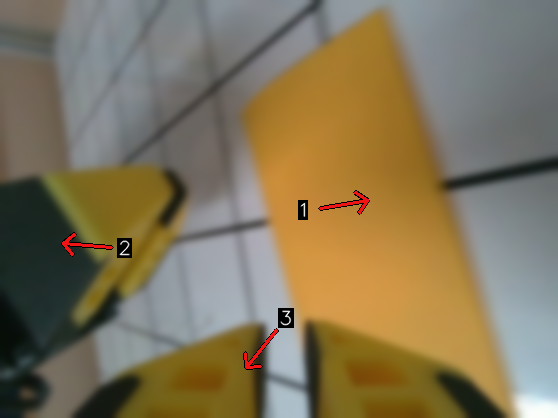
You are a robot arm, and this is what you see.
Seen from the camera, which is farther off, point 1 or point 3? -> point 1
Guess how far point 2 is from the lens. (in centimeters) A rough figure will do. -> 11
